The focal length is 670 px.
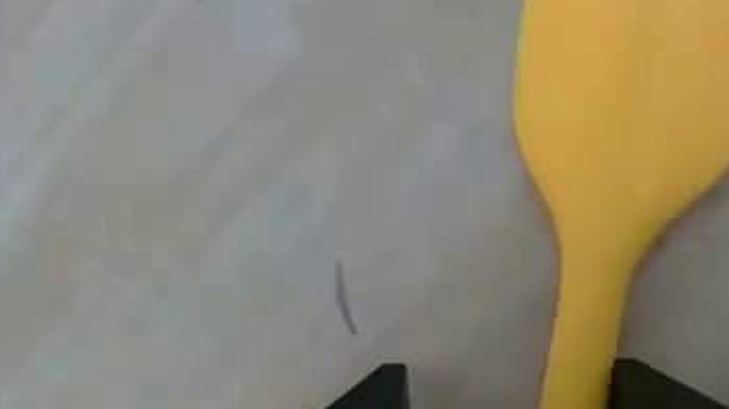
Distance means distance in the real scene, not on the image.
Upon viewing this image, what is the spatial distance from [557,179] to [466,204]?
0.55 inches

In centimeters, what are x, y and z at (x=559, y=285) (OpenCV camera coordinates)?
(2.9, 1.2, 9.5)

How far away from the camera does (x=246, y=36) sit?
0.387ft

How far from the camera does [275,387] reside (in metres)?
0.109

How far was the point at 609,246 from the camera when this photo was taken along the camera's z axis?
0.093 metres

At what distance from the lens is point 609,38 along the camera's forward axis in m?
0.096

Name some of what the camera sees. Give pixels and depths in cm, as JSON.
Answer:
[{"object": "yellow spatula", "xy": [642, 73], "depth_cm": 9.4}]

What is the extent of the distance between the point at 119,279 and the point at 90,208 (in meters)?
0.014

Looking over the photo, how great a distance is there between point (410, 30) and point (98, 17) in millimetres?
58

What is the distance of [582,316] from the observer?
0.093 meters

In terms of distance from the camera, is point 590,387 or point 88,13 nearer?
point 590,387

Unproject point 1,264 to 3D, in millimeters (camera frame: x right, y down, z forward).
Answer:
(-66, 11, 130)

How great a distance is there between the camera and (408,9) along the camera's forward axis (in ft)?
0.355

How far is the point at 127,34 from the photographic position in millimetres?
126

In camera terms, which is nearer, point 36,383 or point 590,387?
point 590,387

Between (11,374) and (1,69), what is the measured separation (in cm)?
5.6

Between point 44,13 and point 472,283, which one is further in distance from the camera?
point 44,13

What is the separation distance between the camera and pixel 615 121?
94mm
